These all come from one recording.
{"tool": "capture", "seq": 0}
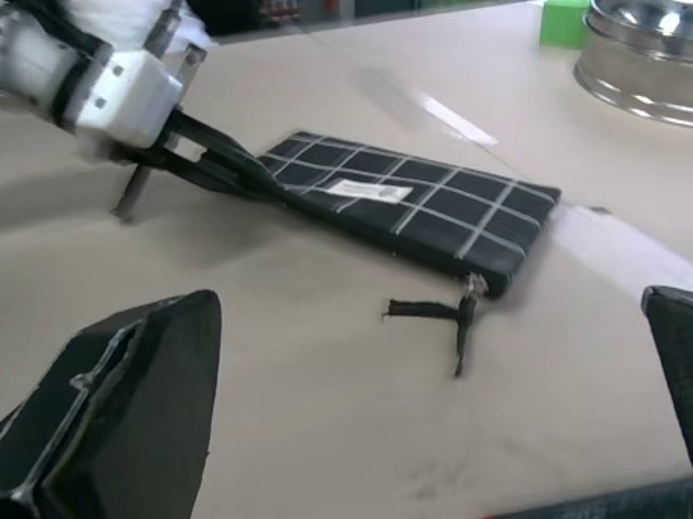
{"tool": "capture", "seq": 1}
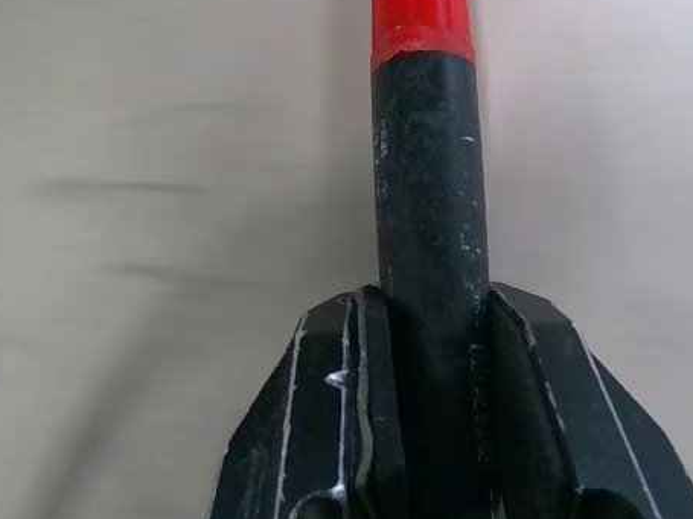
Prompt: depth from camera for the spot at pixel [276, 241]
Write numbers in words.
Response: ten centimetres

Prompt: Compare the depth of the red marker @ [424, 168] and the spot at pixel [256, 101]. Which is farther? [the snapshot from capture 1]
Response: the spot at pixel [256, 101]

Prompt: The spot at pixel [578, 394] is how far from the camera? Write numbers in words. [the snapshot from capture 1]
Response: seven centimetres

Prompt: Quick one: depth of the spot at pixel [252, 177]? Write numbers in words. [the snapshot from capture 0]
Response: thirty-seven centimetres

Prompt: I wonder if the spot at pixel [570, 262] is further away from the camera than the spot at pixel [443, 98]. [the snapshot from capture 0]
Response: no

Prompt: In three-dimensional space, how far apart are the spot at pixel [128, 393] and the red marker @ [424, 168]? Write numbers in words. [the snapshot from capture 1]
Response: six centimetres

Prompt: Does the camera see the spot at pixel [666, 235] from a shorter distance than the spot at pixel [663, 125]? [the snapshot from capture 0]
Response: yes

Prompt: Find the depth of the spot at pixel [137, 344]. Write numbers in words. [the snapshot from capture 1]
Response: ten centimetres

